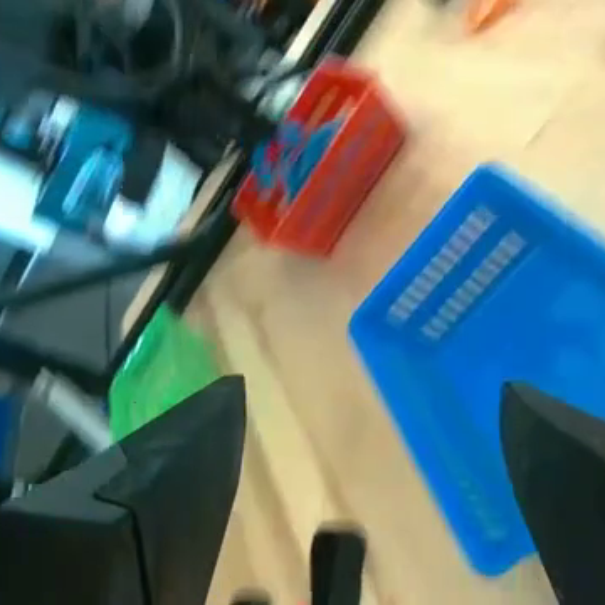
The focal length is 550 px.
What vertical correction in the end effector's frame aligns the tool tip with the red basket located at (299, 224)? 3.3 cm down
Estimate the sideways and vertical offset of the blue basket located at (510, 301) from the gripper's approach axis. 8.7 cm right, 4.4 cm down
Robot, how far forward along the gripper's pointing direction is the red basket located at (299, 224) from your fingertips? about 32.1 cm
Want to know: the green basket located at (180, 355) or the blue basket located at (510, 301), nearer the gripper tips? the blue basket
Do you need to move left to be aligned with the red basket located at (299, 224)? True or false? true
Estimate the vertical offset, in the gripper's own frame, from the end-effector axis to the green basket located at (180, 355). 15.9 cm down
